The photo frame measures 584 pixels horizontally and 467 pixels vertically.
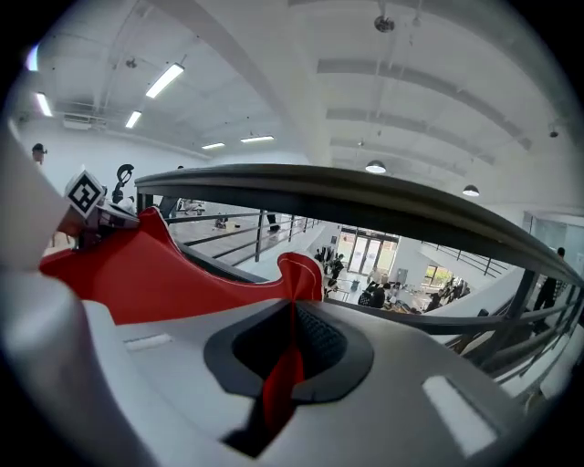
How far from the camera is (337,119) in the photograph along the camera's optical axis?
10.329 feet

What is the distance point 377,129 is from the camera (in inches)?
118.36

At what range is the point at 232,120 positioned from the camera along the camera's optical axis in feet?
12.30

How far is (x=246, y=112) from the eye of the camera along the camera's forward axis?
335.5 centimetres

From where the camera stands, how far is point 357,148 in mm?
4197

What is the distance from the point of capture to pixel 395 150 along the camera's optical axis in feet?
11.70

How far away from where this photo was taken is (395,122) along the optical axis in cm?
251.1

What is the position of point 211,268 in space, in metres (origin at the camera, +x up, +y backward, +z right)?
(-0.083, -0.291, -0.191)

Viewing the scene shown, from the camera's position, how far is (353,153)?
4.57 m

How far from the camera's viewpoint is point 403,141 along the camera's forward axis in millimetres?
3025

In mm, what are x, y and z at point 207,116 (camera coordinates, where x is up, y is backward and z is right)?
(4019, -3437, -2922)

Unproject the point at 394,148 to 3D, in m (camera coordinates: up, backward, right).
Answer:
(2.768, -3.467, 3.305)

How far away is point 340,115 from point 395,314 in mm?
4515
